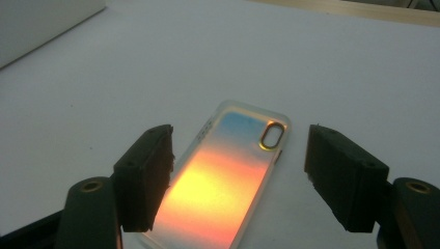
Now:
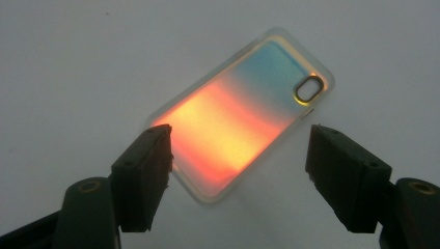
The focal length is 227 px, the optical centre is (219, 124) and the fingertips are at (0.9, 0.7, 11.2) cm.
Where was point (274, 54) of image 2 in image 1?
[231, 121]
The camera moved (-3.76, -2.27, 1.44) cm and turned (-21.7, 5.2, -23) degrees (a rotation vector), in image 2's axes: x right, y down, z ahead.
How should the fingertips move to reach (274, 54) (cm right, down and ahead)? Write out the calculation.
Match in image 1: (231, 121)
Lens distortion: small
Corrected for the turn = (231, 121) rotated by (21.7, -5.2, 23) degrees = (229, 34)
Disparity in x = 229 − 274 = -45 px
Pixels from centre = 229 − 219 = 10 px
Depth = (focal length × move right − pixels from centre × move ahead) ÷ disparity = (227 × (-3.76) − 10 × 1.44) ÷ (-45) = (-853.52 − 14.4) ÷ (-45) = -867.92 ÷ (-45) = 19.3 cm
Right of the camera = (x − centre x) × depth ÷ focal length = (274 − 219) × 19.3 ÷ 227 = 4.7 cm
Down from the camera = (y − centre y) × depth ÷ focal length = (54 − 124) × 19.3 ÷ 227 = -6.0 cm
Offset = (right, down, depth) − fingertips = (4.7, -6.0, 19.3) − (0.9, 0.7, 11.2) = (3.8, -6.7, 8.1) cm
Between the fingers? no
